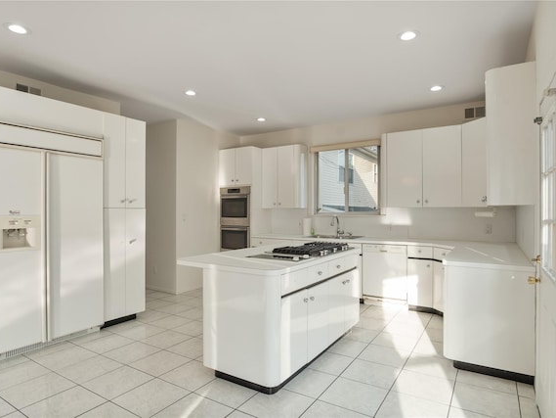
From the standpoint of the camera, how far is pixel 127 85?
3745 mm

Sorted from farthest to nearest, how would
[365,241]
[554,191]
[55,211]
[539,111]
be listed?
[365,241], [55,211], [539,111], [554,191]

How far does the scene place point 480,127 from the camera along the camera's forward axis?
155 inches

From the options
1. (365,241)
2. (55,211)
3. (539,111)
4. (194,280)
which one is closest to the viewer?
(539,111)

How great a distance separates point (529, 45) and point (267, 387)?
3.31 metres

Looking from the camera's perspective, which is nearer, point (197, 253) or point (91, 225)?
point (91, 225)

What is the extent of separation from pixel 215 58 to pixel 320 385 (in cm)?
285

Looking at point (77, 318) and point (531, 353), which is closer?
point (531, 353)

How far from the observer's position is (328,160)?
5.58m

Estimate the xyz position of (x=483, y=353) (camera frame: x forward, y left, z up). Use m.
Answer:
(2.63, -1.55, -1.09)

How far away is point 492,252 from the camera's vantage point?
3.29 metres

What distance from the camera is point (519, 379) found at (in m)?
2.55

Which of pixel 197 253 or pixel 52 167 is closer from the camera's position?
pixel 52 167

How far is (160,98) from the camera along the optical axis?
13.7 ft

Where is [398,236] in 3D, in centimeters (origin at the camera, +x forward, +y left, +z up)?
(490, -169, -39)

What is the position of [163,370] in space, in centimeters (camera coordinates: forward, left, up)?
(273, 91, -128)

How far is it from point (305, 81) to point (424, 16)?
1.45 meters

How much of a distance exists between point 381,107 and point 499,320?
9.84 ft

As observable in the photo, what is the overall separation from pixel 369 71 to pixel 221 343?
2.84 m

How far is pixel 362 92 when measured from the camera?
405 centimetres

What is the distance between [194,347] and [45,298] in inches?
55.5

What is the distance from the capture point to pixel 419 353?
307 centimetres

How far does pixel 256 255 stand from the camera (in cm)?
290
